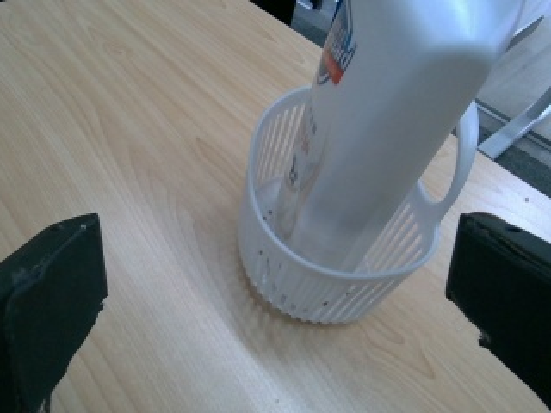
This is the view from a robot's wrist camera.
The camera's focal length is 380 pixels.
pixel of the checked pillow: not found
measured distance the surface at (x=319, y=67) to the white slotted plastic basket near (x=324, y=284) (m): 0.099
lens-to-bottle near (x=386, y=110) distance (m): 0.125
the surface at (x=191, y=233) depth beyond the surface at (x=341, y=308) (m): 0.057
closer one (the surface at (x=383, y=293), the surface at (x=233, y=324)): surface at (x=383, y=293)
